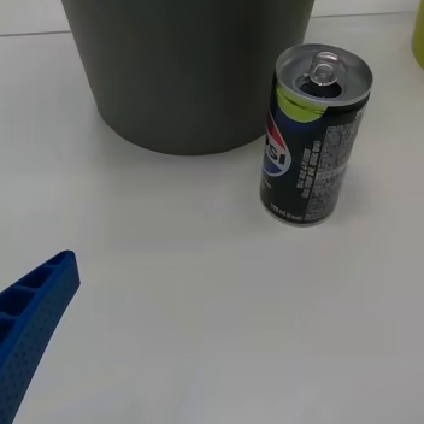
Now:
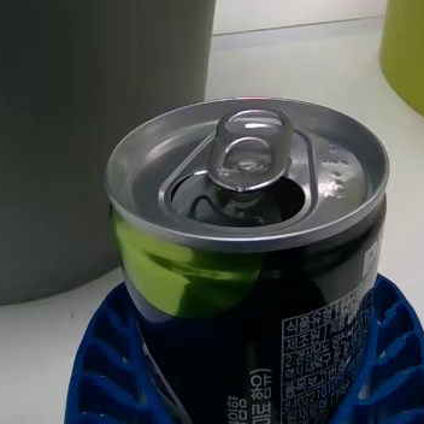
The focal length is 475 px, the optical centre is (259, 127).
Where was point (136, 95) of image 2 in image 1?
[277, 47]
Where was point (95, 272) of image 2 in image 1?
[236, 144]
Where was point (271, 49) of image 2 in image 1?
[336, 30]
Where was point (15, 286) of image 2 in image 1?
[198, 143]
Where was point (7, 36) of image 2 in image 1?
[240, 16]
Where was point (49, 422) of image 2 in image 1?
[220, 204]
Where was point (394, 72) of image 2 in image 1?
[419, 51]
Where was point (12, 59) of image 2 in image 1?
[238, 25]
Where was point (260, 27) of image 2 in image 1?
[329, 14]
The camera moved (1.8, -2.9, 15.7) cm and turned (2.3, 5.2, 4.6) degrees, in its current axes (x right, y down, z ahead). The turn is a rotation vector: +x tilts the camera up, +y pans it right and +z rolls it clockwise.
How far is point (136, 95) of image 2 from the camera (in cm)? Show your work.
Same point in image 1: (277, 47)
Lens distortion: small
Corrected for the turn = (277, 47) rotated by (-2.3, -5.2, -4.6) degrees = (228, 67)
Parallax in x = 228 − 136 = 92 px
Pixels from centre = 228 − 259 = -31 px
Depth = (focal length × move right − pixels from centre × move ahead) / parallax = (475 × 1.8 − (-31) × 15.7) / 92 = (855 − (-486.7)) / 92 = 1341.7 / 92 = 14.6 cm
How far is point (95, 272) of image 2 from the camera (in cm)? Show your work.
Same point in image 1: (236, 144)
Lens distortion: small
Corrected for the turn = (236, 144) rotated by (-2.3, -5.2, -4.6) degrees = (195, 167)
Parallax in y = 167 − 272 = -105 px
Pixels from centre = 167 − 127 = 40 px
Depth = (focal length × move down − pixels from centre × move ahead) / parallax = (475 × (-2.9) − 40 × 15.7) / (-105) = (-1377.5 − 628) / (-105) = -2005.5 / (-105) = 19.1 cm
